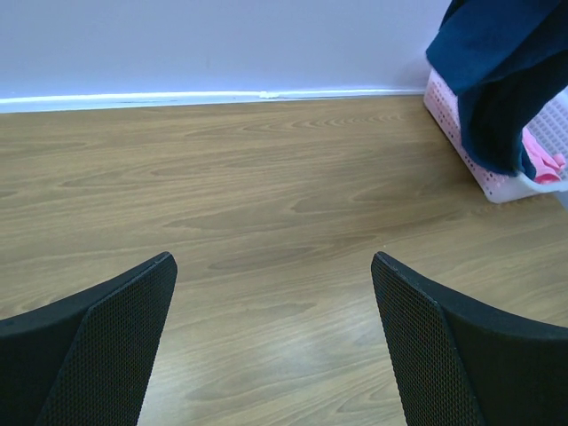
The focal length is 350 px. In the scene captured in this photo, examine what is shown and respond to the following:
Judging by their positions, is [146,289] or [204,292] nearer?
[146,289]

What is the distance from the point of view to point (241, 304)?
450 millimetres

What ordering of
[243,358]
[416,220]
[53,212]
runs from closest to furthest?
1. [243,358]
2. [53,212]
3. [416,220]

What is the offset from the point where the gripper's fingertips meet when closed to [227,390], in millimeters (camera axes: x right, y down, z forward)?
(-61, 180, 248)

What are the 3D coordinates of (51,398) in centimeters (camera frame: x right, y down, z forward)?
(-4.9, 3.8, 7.2)

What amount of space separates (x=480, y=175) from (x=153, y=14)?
603 millimetres

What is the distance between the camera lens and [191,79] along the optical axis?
59.8 centimetres

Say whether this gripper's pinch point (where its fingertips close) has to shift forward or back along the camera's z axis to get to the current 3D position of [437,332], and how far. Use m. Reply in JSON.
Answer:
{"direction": "back", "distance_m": 0.063}

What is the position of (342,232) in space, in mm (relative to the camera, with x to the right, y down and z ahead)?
(86, 23, 539)

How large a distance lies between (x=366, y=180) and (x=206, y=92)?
32.6cm

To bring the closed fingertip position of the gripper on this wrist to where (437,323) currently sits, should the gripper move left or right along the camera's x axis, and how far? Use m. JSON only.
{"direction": "right", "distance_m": 0.044}

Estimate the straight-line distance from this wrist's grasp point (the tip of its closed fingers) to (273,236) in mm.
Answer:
362

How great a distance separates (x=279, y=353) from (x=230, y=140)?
34.7 centimetres

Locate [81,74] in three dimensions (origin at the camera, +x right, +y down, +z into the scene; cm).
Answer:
(-31.9, -22.1, 53.5)

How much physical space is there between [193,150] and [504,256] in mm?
549

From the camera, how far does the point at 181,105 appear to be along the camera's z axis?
1.978 feet

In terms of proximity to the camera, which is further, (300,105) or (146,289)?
(300,105)

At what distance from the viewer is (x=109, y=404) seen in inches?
3.72

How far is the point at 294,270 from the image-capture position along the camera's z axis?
48.9 centimetres

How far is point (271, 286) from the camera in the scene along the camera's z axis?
0.472 meters

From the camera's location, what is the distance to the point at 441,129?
719 mm

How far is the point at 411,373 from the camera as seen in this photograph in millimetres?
105

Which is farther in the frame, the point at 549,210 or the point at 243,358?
the point at 549,210

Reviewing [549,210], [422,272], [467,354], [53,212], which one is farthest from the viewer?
[549,210]

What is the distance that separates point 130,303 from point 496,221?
0.668m

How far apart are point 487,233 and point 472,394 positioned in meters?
0.617

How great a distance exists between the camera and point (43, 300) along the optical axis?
0.404 metres
